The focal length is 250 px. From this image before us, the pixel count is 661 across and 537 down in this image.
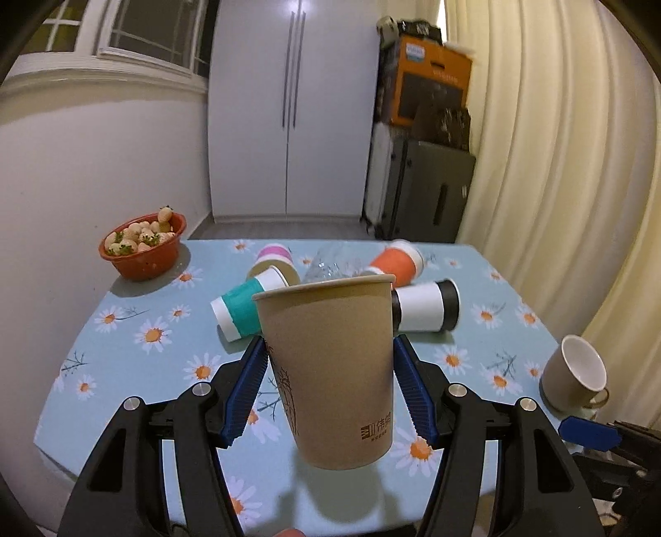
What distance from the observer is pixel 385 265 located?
366 millimetres

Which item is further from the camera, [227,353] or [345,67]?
[345,67]

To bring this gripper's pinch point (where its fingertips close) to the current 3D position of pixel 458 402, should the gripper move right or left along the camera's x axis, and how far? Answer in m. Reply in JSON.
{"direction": "right", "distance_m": 0.041}

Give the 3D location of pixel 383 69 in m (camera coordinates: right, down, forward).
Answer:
(0.305, -1.217, 1.113)

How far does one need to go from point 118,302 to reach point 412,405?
44.8cm

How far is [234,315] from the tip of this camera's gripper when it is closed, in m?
0.17

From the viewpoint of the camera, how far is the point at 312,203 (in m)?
1.60

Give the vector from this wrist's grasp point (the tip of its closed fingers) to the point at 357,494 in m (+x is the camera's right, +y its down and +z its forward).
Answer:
(0.023, 0.152, 0.028)

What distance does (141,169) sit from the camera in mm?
712

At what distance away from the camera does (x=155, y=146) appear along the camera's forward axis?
0.78 m

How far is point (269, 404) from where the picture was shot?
23.1cm

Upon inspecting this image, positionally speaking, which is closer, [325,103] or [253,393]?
[253,393]

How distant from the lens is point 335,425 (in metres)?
0.09

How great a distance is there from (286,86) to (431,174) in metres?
0.96

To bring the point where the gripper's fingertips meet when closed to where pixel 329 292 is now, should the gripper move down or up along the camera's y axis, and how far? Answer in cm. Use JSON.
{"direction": "up", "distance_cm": 2.9}

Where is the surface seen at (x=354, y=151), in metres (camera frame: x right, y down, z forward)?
(0.138, -0.767, 1.429)

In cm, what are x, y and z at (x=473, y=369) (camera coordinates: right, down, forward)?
(18.4, 12.0, 27.9)

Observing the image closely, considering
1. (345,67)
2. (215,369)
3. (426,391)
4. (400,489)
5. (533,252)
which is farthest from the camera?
(345,67)

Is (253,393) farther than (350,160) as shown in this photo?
No

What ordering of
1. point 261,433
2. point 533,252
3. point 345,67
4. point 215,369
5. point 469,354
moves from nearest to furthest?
1. point 261,433
2. point 215,369
3. point 469,354
4. point 533,252
5. point 345,67

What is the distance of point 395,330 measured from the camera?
315 millimetres

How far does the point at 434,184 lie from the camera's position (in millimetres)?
1081

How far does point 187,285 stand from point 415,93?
1.32m

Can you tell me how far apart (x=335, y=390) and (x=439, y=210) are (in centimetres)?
124.4

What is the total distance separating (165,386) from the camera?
0.22m

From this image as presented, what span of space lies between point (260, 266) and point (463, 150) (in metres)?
1.19
